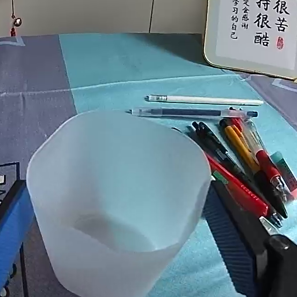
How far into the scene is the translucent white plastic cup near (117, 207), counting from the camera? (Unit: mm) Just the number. 161
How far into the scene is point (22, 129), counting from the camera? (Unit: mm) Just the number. 257
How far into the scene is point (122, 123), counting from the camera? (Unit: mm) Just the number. 132
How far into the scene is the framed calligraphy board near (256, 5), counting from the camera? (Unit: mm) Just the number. 395
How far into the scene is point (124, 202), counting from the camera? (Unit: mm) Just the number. 158
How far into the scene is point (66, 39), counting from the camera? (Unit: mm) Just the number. 435
